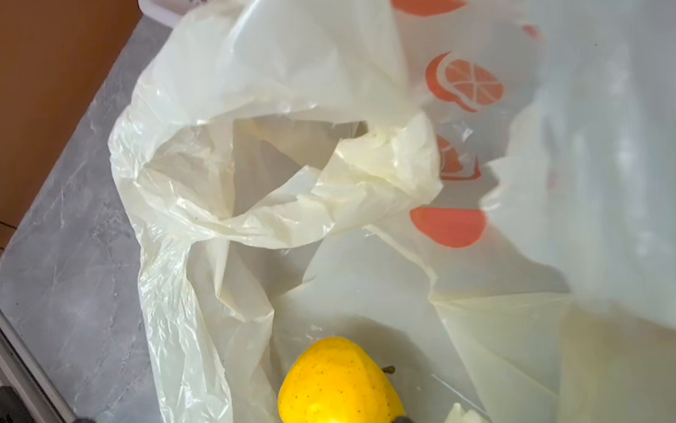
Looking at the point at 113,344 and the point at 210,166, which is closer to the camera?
the point at 210,166

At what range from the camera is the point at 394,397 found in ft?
0.857

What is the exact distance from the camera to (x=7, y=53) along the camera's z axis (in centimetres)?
46.3

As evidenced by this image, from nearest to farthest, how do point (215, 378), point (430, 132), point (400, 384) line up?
point (430, 132)
point (215, 378)
point (400, 384)

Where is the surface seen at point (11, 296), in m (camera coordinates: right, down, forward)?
(-0.427, 0.105, 0.460)

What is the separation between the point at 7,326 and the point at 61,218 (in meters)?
0.144

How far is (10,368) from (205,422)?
0.361 metres

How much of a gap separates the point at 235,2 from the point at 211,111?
3.1 centimetres

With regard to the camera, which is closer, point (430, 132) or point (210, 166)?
point (430, 132)

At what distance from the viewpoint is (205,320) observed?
24.9 centimetres

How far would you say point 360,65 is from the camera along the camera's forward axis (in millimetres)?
128

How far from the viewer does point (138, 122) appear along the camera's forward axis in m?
0.151

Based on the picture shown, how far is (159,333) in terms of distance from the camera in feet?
0.775

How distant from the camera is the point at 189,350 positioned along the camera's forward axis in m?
0.240

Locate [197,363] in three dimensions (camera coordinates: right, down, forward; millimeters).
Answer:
(-87, 86, 240)

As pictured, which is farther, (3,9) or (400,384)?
(3,9)

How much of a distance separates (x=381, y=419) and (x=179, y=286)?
0.136 metres

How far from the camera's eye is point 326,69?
4.70 inches

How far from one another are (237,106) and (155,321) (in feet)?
0.555

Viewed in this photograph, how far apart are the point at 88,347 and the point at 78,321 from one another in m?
0.035

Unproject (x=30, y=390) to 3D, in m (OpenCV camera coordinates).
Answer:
(-0.343, 0.189, 0.398)

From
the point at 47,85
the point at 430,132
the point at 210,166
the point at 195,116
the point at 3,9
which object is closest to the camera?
the point at 195,116

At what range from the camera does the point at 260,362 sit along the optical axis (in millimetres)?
295
